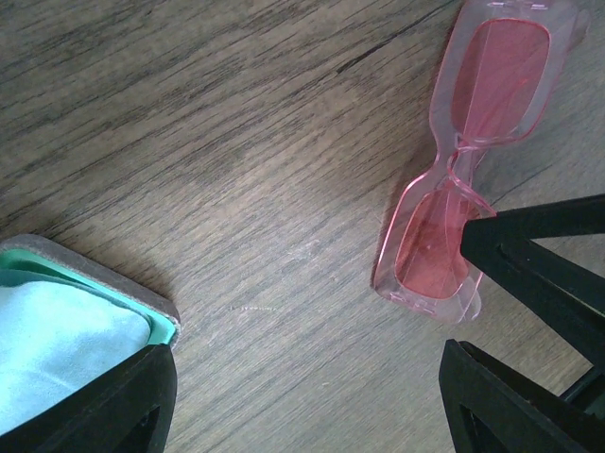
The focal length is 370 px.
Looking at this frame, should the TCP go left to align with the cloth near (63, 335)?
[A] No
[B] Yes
B
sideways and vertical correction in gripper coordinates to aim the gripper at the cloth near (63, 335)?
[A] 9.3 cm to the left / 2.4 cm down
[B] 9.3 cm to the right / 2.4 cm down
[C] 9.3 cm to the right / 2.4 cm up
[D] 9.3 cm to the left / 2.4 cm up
A
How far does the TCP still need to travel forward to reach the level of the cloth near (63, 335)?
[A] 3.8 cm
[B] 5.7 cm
A
